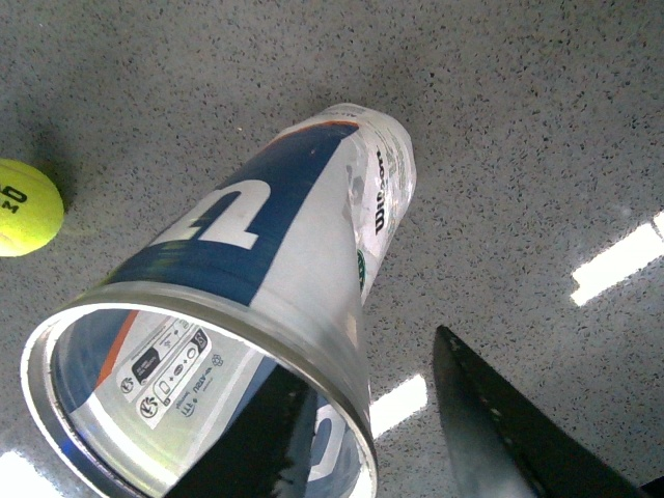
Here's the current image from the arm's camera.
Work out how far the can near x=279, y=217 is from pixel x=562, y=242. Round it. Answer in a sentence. Going straight from the can near x=279, y=217 to pixel x=562, y=242 covers 0.23 m.
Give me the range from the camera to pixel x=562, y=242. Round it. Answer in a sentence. The range from the camera to pixel x=562, y=242 is 0.27 m.
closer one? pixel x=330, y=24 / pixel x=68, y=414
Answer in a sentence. Measured from the camera, the closer of pixel x=330, y=24 and pixel x=68, y=414 is pixel x=68, y=414.
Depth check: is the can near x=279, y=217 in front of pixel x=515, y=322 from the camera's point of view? yes
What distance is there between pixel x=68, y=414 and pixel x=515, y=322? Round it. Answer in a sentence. Taking depth into account, pixel x=68, y=414 and pixel x=515, y=322 are 0.27 m apart.
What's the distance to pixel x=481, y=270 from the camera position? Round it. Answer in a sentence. The distance between the lens and pixel x=481, y=270 is 0.28 m.
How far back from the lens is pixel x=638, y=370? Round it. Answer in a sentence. Pixel x=638, y=370 sits 0.28 m from the camera.
